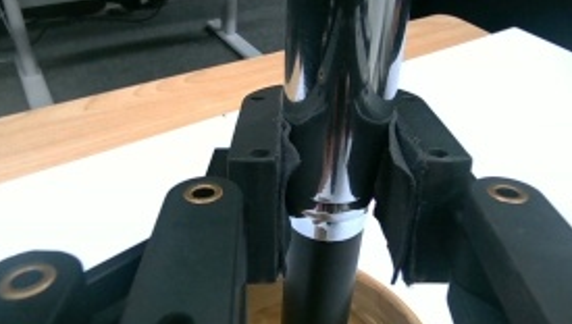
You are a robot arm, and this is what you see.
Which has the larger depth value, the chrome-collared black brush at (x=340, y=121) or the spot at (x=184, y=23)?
spot at (x=184, y=23)
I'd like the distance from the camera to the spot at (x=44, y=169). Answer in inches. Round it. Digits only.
12
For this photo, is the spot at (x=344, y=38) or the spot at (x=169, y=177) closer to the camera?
spot at (x=344, y=38)
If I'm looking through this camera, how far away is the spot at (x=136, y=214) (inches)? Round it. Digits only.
10
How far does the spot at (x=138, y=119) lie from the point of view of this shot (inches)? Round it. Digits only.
14
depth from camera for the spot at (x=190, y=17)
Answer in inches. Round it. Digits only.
79
